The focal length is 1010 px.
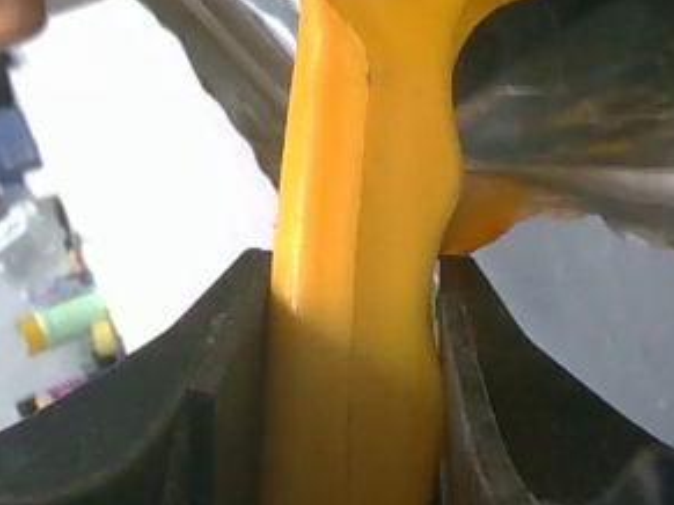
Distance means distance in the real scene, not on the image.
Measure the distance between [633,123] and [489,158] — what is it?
2.6 centimetres

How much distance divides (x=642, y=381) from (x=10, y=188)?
2757 millimetres

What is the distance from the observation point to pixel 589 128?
0.568 feet

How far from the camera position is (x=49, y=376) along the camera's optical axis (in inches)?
120.53

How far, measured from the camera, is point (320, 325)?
4.84 inches

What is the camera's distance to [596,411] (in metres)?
0.085

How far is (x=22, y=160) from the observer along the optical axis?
3057 mm

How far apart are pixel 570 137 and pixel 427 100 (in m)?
0.052

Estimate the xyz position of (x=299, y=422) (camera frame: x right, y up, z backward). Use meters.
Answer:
(-0.004, -0.019, -0.119)

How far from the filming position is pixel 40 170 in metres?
3.049

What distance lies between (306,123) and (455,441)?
50 mm

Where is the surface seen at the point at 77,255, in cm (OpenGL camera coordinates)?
(-74.5, -0.3, -298.0)

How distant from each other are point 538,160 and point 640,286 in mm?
484

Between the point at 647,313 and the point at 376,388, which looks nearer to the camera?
the point at 376,388

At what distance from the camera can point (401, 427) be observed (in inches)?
4.71

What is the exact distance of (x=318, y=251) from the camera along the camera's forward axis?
12.5cm

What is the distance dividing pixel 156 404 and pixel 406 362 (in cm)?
4.2

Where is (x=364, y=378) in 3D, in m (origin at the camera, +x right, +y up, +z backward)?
(0.003, -0.015, -0.121)

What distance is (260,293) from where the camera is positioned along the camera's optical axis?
0.396 feet

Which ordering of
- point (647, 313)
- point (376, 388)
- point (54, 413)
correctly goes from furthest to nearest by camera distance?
point (647, 313)
point (376, 388)
point (54, 413)

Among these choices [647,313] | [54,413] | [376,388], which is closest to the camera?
[54,413]
